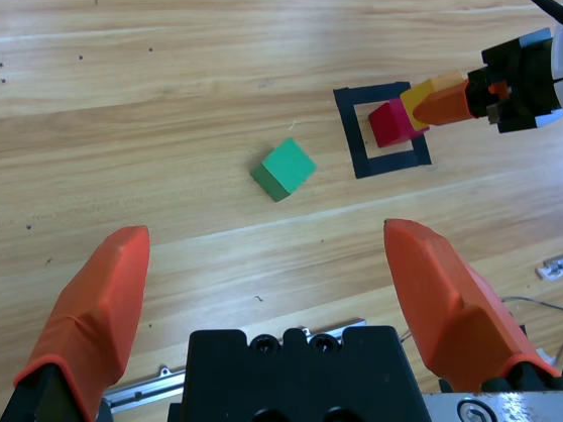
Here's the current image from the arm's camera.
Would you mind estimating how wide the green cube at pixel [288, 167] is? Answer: 5.0cm.
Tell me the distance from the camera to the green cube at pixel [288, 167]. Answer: 36.9cm.
